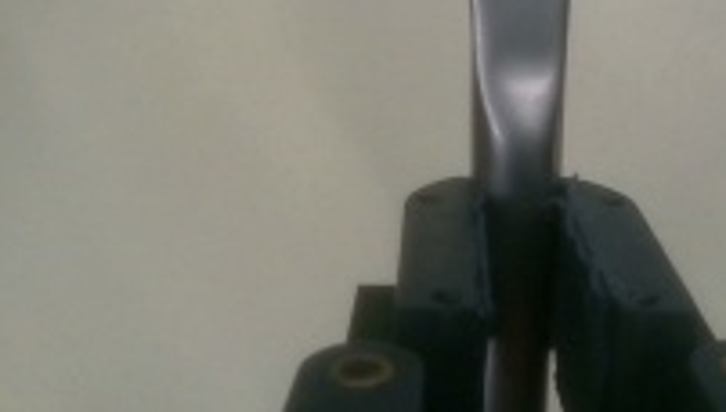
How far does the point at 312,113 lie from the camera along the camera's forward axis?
20.5 centimetres

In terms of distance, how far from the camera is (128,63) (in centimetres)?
22.7

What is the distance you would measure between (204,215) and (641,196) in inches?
4.33

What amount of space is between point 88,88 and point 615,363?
196 millimetres

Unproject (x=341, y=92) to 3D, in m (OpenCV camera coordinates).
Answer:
(-0.005, -0.029, 0.203)

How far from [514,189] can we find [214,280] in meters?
0.132

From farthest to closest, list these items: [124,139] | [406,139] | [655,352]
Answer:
1. [124,139]
2. [406,139]
3. [655,352]

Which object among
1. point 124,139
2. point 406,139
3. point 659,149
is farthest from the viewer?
point 124,139

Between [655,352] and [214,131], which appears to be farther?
[214,131]

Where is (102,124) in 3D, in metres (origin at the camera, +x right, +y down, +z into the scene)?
(-0.071, -0.023, 0.226)

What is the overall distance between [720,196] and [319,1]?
0.113m

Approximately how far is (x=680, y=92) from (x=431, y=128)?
6.0 cm

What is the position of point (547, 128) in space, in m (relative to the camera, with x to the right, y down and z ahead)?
(0.020, -0.009, 0.085)

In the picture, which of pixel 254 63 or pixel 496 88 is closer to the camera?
pixel 496 88

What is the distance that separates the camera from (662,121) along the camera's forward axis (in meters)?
0.174

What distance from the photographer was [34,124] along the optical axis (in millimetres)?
233

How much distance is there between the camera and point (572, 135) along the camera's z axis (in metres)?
0.180

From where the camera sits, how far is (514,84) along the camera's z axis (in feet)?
0.278

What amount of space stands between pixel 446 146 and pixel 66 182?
10.8 centimetres

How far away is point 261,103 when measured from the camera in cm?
21.0

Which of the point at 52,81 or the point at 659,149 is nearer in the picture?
the point at 659,149

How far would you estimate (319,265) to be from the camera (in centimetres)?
19.6

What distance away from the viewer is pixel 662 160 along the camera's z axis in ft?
0.565
